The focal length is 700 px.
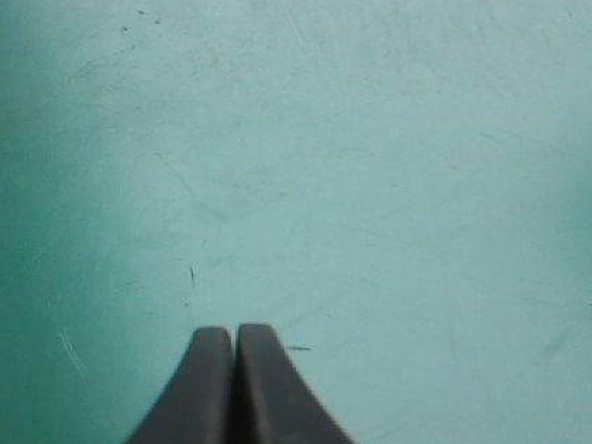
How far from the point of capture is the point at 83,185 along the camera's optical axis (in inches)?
11.66

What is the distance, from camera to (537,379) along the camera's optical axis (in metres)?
0.279

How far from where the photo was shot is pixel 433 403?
0.270 metres

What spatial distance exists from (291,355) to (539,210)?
12.8 centimetres

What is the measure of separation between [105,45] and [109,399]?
0.173 m

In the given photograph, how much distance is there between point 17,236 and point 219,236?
84 millimetres

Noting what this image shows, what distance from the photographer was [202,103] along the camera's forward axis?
0.323 m

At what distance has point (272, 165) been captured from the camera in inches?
12.25

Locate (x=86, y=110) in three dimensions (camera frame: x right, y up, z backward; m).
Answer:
(-0.097, 0.052, -0.314)

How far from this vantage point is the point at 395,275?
29.3 cm

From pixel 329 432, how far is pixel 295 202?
0.724 feet

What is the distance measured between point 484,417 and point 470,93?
152mm

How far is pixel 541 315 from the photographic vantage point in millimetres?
292

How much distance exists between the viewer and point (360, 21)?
35.7 centimetres

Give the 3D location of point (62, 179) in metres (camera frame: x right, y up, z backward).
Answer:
(-0.102, 0.018, -0.296)

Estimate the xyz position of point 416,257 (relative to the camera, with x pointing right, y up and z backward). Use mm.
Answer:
(50, -15, -298)

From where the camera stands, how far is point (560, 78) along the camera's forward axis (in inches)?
13.85

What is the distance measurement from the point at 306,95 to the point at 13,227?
147 millimetres
